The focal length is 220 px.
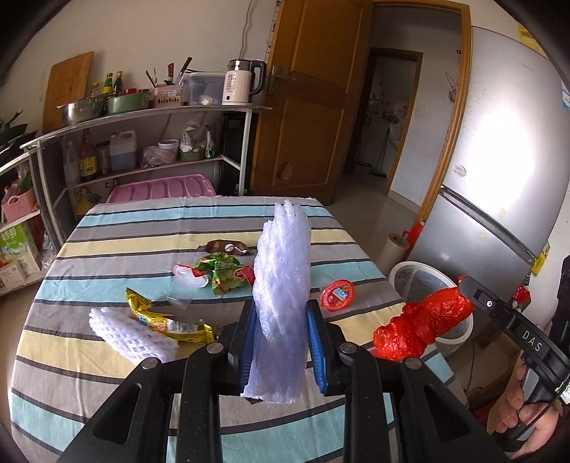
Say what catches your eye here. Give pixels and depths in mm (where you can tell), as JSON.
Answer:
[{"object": "grey fridge", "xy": [498, 178]}, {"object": "wooden door", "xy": [306, 107], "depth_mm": 1135}, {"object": "striped table", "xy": [107, 374]}, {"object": "red-lidded cup", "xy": [338, 292], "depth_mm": 262}, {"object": "white foam net sleeve", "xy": [283, 270]}, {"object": "brown wrapper", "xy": [228, 246], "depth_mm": 325}]

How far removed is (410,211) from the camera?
2.22 metres

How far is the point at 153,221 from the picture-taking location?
0.37m

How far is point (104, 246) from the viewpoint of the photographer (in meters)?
0.29

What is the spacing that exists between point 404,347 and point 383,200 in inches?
97.87

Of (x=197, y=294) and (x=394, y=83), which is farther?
(x=394, y=83)

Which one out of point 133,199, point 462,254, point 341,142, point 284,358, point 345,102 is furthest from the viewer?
point 341,142

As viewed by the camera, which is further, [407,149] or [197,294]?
[407,149]

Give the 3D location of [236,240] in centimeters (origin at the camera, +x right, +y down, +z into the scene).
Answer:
(-7.8, -1.4, 36.7)

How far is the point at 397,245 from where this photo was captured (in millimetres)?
980

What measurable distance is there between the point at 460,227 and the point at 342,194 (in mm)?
1614

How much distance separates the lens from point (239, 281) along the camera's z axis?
27.3 cm

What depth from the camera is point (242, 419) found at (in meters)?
0.15

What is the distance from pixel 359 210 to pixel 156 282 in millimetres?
1895

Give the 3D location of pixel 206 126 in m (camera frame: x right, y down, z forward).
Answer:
(-0.444, -0.716, 1.085)

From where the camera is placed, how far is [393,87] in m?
2.41

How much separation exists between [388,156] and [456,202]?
3.26m

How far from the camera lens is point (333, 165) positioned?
1.57 meters
